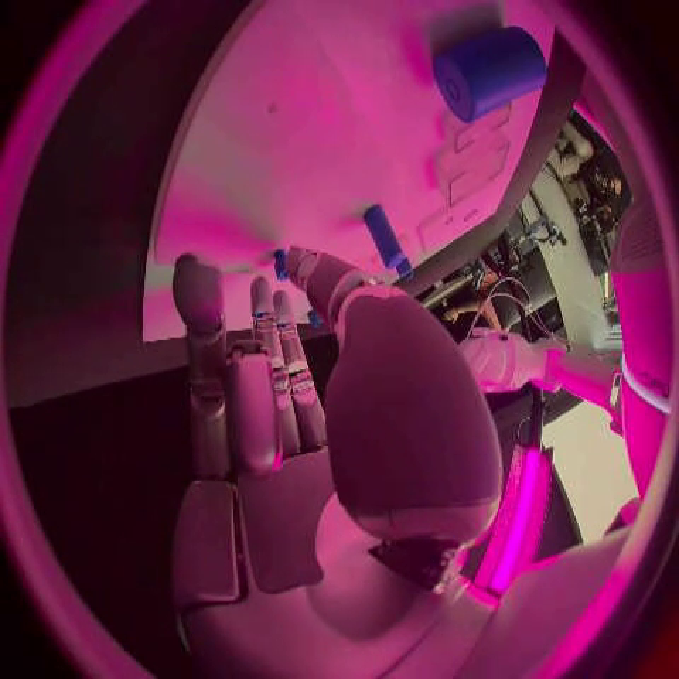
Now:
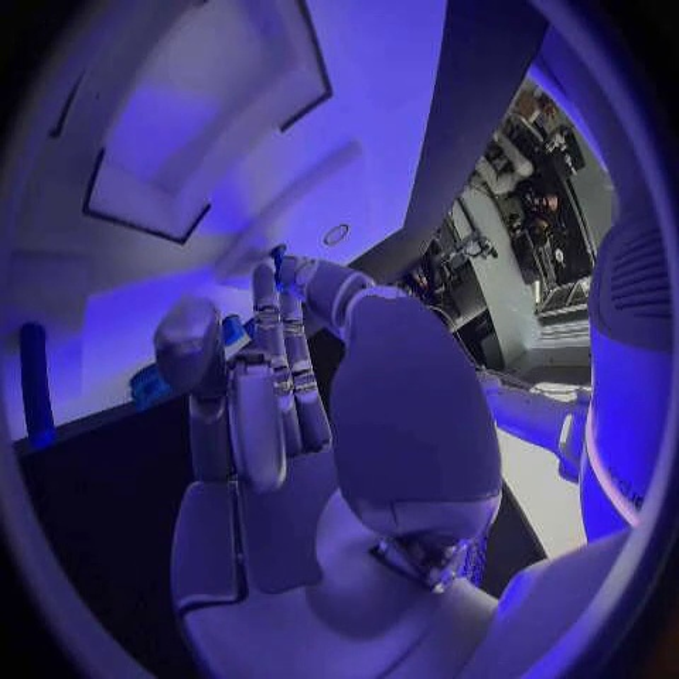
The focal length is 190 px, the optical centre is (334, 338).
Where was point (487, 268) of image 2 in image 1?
[555, 254]
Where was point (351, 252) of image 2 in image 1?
[466, 229]
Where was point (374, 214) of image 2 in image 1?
[484, 206]
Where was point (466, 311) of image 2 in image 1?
[536, 297]
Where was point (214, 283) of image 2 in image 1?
[418, 232]
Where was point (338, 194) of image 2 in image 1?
[478, 196]
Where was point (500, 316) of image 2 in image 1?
[568, 307]
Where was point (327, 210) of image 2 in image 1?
[471, 203]
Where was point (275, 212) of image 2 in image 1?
[458, 202]
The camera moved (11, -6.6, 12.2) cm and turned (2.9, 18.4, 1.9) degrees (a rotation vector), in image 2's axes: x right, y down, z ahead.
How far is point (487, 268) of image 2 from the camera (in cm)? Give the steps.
In image 1: (555, 254)
Lens distortion: too large to triangulate
Depth by eye ≈ 208.2 cm
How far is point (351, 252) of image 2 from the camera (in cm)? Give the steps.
In image 1: (466, 229)
Lens distortion: too large to triangulate
Depth by eye ≈ 20.9 cm
